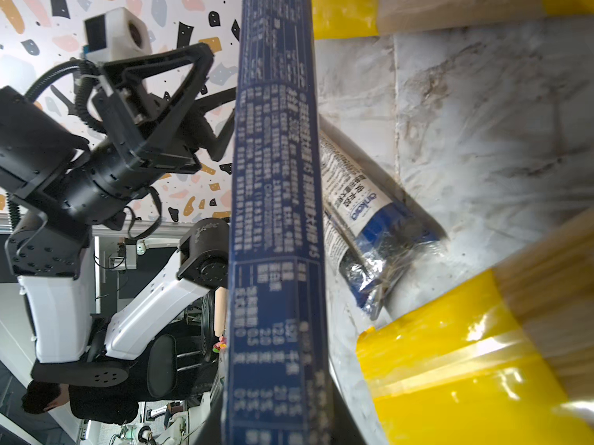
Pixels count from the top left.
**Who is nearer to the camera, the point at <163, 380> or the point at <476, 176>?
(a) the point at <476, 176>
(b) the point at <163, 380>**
a

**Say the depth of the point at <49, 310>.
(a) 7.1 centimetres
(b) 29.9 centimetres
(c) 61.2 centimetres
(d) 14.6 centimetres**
b

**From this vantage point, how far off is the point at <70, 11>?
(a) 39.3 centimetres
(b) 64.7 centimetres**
a

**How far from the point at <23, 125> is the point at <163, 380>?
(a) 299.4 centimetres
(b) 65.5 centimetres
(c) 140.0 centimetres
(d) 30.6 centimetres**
c

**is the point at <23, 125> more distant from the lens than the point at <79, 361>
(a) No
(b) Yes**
a

